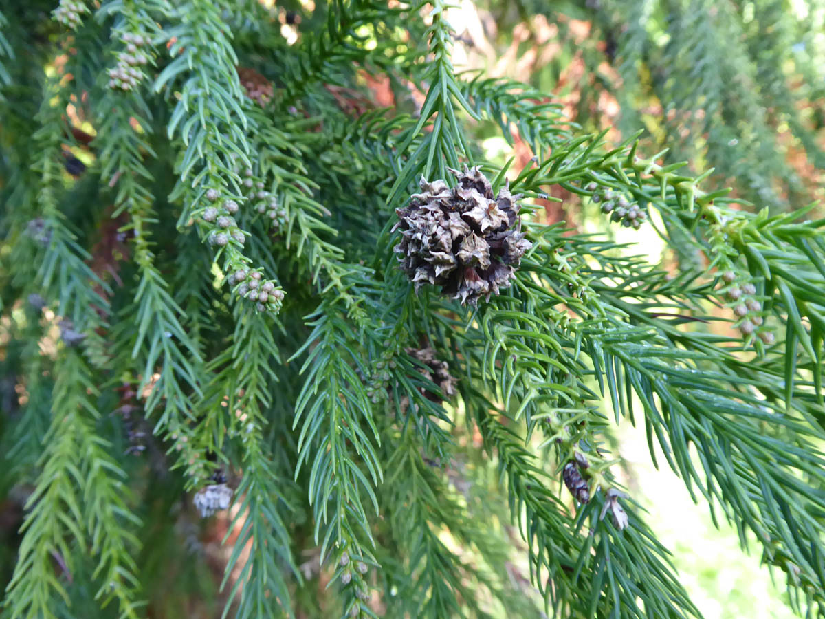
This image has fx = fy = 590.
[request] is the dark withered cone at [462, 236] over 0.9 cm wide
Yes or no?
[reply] Yes
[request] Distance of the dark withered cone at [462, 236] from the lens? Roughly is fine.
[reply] Close to 4 in.
